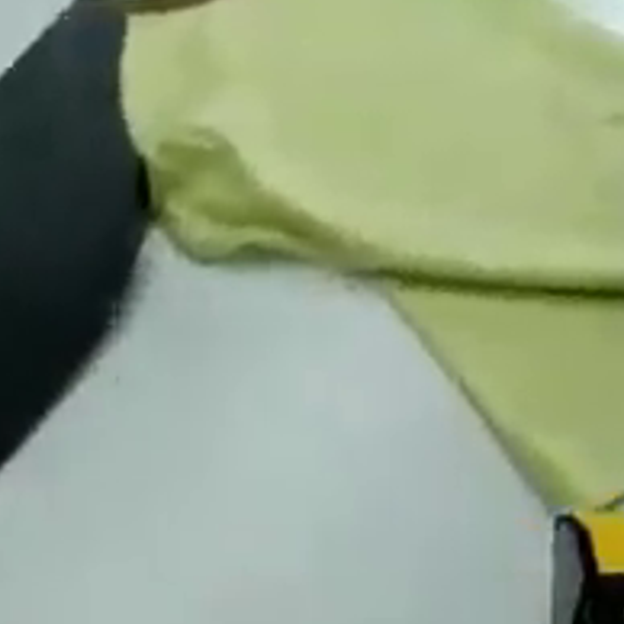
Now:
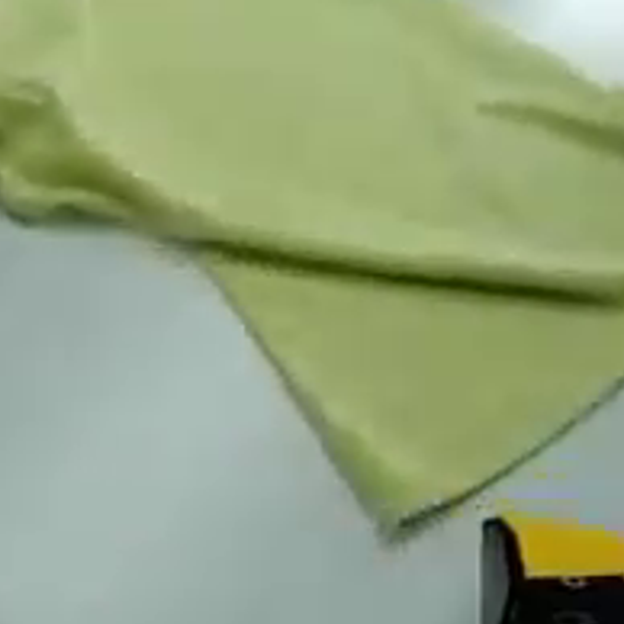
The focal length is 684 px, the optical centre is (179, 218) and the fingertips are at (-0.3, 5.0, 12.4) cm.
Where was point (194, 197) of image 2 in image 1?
[366, 230]
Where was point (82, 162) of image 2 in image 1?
[258, 203]
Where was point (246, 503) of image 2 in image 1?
[441, 516]
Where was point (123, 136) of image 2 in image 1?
[292, 175]
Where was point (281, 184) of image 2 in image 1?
[441, 210]
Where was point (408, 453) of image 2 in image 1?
[579, 459]
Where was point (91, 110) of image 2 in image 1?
[261, 152]
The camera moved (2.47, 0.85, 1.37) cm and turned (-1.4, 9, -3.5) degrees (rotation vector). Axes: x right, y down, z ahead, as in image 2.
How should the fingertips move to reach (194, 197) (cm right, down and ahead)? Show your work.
In image 1: (366, 230)
Lens distortion: too large to triangulate
Estimated depth ≈ 24.6 cm
Right of the camera = (x - centre x) · depth / focal length = (194 - 179) · 24.6 / 684 = 0.5 cm
Down from the camera = (y - centre y) · depth / focal length = (197 - 218) · 24.6 / 684 = -0.8 cm
From the fingertips = (right, down, depth) - fingertips = (0.5, -0.8, 24.6) - (-0.3, 5.0, 12.4) = (0.8, -5.8, 12.2) cm
Between the fingers? no
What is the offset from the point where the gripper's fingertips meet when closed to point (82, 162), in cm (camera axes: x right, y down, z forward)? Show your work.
In image 1: (258, 203)
Lens distortion: small
With the camera's turn undone = (258, 203) rotated by (1.4, -9, 3.5) degrees = (152, 188)
Shift in x = 152 - 82 = 70 px
Pixels from centre = 152 - 179 = -27 px
Depth = (focal length · move right - pixels from centre · move ahead) / shift = (684 · 2.47 - (-27) · 1.37) / 70 = (1689.48 - (-36.99)) / 70 = 1726.47 / 70 = 24.7 cm
Right of the camera = (x - centre x) · depth / focal length = (82 - 179) · 24.7 / 684 = -3.5 cm
Down from the camera = (y - centre y) · depth / focal length = (162 - 218) · 24.7 / 684 = -2.0 cm
From the fingertips = (right, down, depth) - fingertips = (-3.5, -2.0, 24.7) - (-0.3, 5.0, 12.4) = (-3.2, -7.0, 12.3) cm
Between the fingers? no
